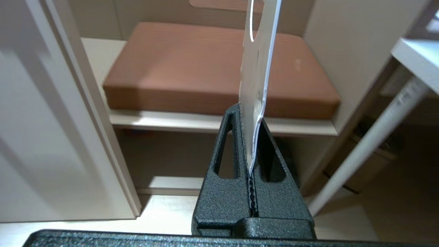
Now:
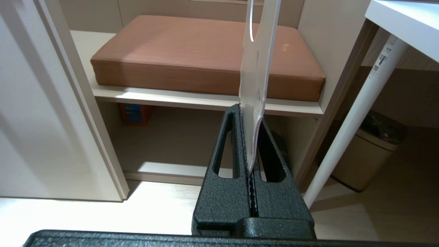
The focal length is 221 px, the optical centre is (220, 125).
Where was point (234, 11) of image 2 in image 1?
[240, 19]
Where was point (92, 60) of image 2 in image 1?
[104, 86]
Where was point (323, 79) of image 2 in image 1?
[338, 100]
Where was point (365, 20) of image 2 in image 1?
[390, 56]
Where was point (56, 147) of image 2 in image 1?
[70, 177]
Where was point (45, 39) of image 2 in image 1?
[68, 82]
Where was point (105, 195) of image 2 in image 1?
[118, 213]
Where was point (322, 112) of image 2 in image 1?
[336, 132]
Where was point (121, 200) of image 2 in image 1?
[134, 217]
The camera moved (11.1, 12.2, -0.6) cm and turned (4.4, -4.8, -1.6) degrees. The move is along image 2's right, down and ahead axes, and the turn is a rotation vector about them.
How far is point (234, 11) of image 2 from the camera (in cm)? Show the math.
Match in image 1: (240, 19)
Lens distortion: small
Corrected for the turn = (240, 19) rotated by (-4.4, 4.8, 1.6) degrees = (261, 39)
Shift in y = 39 - 11 = 28 px
Pixels from centre = 39 - 125 = -86 px
Depth = (focal length · move down - pixels from centre · move ahead) / shift = (221 · 12.2 - (-86) · (-0.6)) / 28 = (2696.2 - 51.6) / 28 = 2644.6 / 28 = 94.5 cm
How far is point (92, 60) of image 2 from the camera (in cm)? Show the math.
Match in image 1: (104, 86)
Lens distortion: small
Corrected for the turn = (104, 86) rotated by (-4.4, 4.8, 1.6) degrees = (129, 102)
Shift in y = 102 - 60 = 42 px
Pixels from centre = 102 - 125 = -23 px
Depth = (focal length · move down - pixels from centre · move ahead) / shift = (221 · 12.2 - (-23) · (-0.6)) / 42 = (2696.2 - 13.8) / 42 = 2682.4 / 42 = 63.9 cm
